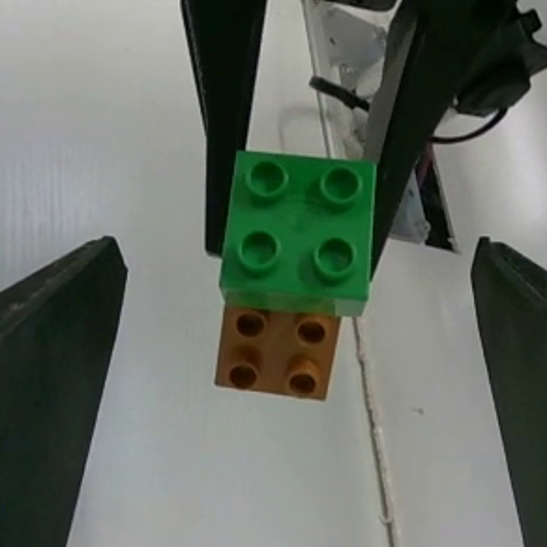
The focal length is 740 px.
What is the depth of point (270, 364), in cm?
17.3
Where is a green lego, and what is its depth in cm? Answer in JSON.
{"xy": [298, 227], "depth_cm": 15.7}
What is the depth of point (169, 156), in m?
0.423
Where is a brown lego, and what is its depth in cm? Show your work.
Position in the image: (280, 351)
Edges: (219, 343), (332, 359)
Size in pixels = sqrt((332 - 219)**2 + (359 - 343)**2) = 114 px
Actual size ~ 2.7 cm
Distance = focal length * actual size / size in pixels = 740 * 2.7 / 114 = 17.5 cm
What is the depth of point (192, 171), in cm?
43.1
